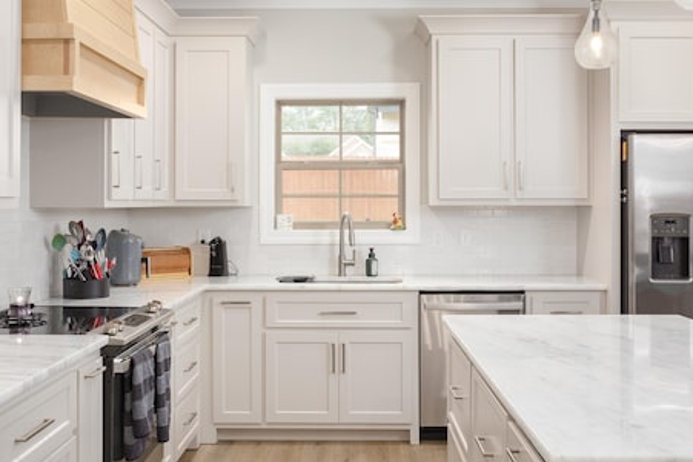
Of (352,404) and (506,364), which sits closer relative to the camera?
(506,364)

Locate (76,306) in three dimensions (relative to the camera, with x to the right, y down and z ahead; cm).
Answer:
(-118, 33, 326)

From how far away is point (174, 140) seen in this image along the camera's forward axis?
4.45 m

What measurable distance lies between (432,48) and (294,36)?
2.96ft

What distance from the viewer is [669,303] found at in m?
4.20

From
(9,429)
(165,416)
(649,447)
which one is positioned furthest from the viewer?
(165,416)

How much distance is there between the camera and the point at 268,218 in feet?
16.0

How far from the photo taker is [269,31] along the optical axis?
4790mm

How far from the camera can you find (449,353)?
2953 mm

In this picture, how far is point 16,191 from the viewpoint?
2.50m

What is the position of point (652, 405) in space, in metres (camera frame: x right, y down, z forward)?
(0.68, 0.39, 1.74)

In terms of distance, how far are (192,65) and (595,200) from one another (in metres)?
2.51

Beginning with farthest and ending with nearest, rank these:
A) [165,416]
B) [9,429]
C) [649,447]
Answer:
1. [165,416]
2. [9,429]
3. [649,447]

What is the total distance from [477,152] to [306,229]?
3.91 ft

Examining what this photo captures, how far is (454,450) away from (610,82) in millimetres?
2416

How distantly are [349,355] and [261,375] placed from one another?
51cm

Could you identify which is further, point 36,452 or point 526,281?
point 526,281

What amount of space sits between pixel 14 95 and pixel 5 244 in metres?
0.91

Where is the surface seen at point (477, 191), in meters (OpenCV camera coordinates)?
(0.78, -0.24, 4.56)

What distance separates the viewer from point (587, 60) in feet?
9.19

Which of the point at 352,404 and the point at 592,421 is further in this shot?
the point at 352,404

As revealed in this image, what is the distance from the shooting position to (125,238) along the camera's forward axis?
4.06 m

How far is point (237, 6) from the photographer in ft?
15.6
